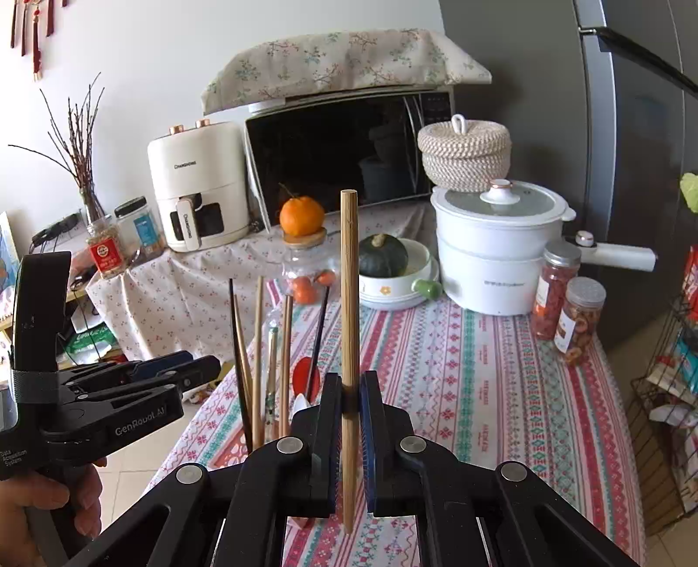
Where along the depth axis is the upright wooden chopstick at pixel (349, 283), counting from the camera? The camera is 126 millimetres from the upright wooden chopstick at pixel (349, 283).
Where along the depth axis is the point at (573, 224), counting from the camera? The camera is 581 millimetres from the point at (573, 224).
Where along the depth axis is the point at (377, 332), counting from the camera? The camera is 532 millimetres from the point at (377, 332).
Where along the depth axis is the point at (532, 108), counting from the camera? The camera is 575 millimetres from the point at (532, 108).
Where along the depth axis is the point at (298, 43), counting from the camera? The camera is 485 millimetres from the point at (298, 43).
Where along the depth axis is the point at (277, 292), counting from the camera? The camera is 765 millimetres from the point at (277, 292).
What's the camera depth reading for the point at (387, 506)? It's roughly 63 millimetres from the lens.
Could you estimate how far the point at (577, 291) is from the camera? The camera is 345 millimetres from the point at (577, 291).
